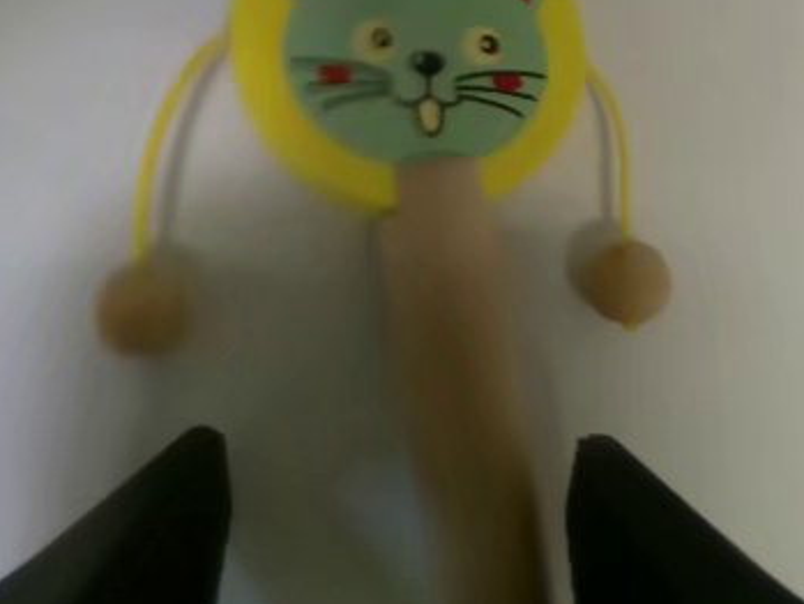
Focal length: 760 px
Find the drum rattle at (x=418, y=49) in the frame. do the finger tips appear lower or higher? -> lower
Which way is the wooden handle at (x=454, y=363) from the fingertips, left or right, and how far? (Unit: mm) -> right by 7 millimetres
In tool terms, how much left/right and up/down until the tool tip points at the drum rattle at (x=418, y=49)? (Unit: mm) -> right by 2 millimetres; up by 42 millimetres
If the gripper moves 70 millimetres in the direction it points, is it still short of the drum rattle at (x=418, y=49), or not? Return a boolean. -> false
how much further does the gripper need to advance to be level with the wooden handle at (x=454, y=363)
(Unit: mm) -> about 8 millimetres
